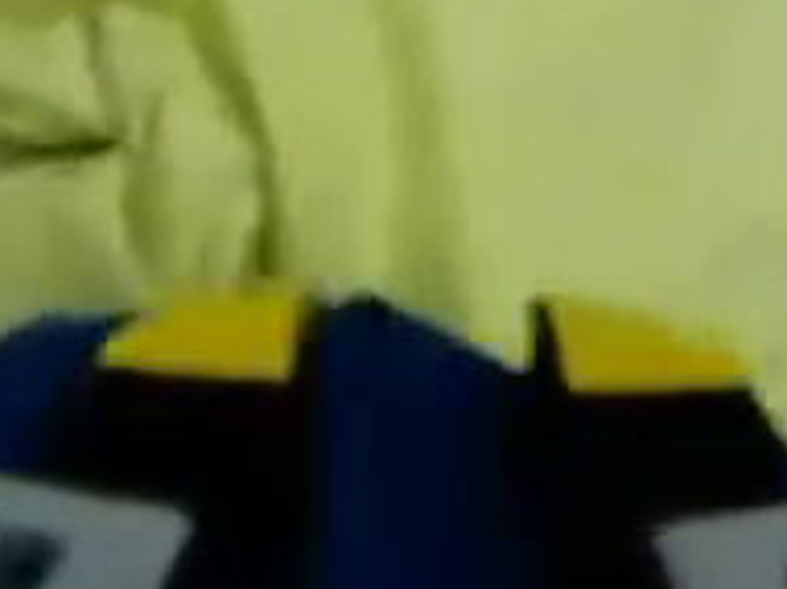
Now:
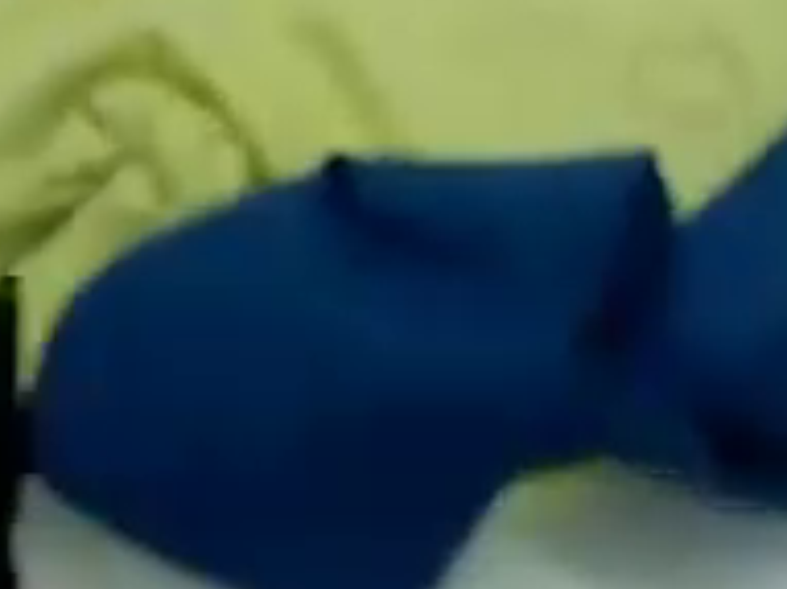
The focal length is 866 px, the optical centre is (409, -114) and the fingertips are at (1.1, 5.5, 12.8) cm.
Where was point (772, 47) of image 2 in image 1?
out of view
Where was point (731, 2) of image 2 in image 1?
out of view
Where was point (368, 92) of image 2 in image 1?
[423, 103]
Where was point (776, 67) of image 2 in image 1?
out of view
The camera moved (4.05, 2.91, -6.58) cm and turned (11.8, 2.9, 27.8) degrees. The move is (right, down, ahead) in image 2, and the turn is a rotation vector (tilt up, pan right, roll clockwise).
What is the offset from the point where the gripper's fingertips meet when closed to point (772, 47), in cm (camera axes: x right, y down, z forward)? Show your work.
Same point in image 1: out of view, so can't triangulate
Estimated depth ≈ 22.2 cm
Right of the camera ≈ 10.0 cm
Down from the camera ≈ 4.4 cm
From the fingertips = (right, down, depth) − fingertips = (10.0, 4.4, 22.2) − (1.1, 5.5, 12.8) = (8.9, -1.1, 9.4) cm
Between the fingers? no
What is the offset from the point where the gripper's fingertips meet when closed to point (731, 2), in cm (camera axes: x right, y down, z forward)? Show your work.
Same point in image 1: out of view, so can't triangulate
Estimated depth ≈ 24.0 cm
Right of the camera ≈ 9.4 cm
Down from the camera ≈ 3.4 cm
From the fingertips = (right, down, depth) − fingertips = (9.4, 3.4, 24.0) − (1.1, 5.5, 12.8) = (8.3, -2.1, 11.2) cm
Between the fingers? no
